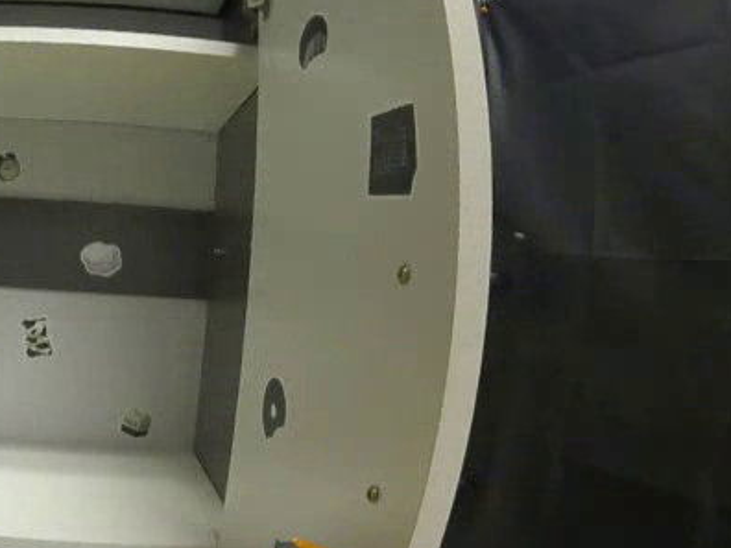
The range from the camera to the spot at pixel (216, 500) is 51.7 cm.
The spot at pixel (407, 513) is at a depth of 20.4 cm.
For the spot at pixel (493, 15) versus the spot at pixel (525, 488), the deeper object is the spot at pixel (493, 15).
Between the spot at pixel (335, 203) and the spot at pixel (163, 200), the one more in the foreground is the spot at pixel (335, 203).
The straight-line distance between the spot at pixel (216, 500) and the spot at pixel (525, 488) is 67.6 cm.
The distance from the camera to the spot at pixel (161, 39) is 40.5 cm.
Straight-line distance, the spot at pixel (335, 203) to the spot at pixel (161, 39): 23.8 cm.
